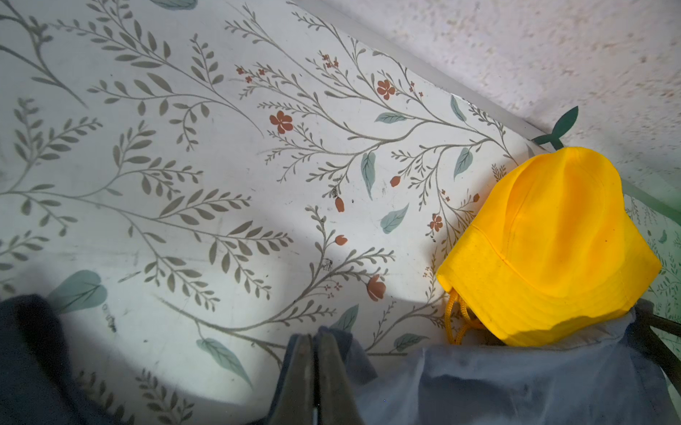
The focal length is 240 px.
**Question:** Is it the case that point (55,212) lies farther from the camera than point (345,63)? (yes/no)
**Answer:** No.

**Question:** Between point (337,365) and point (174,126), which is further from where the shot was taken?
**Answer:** Point (174,126).

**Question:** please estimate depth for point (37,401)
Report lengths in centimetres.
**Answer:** ~9.8 cm.

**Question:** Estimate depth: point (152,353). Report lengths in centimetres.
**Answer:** ~11.9 cm.

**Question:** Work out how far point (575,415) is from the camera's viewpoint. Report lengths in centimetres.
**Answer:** ~20.5 cm.

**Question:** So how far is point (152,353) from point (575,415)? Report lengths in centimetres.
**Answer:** ~30.4 cm.

